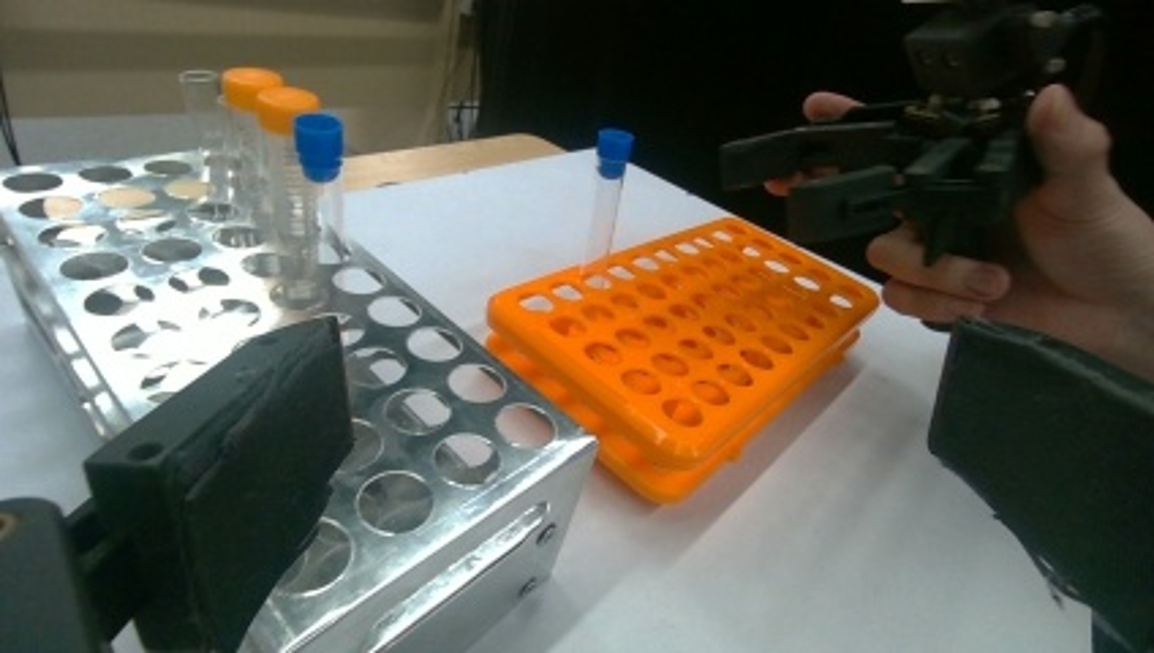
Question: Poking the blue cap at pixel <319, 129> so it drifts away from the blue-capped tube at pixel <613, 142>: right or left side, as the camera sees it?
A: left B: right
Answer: B

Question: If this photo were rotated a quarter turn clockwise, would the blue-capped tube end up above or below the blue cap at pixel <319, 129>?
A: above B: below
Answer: B

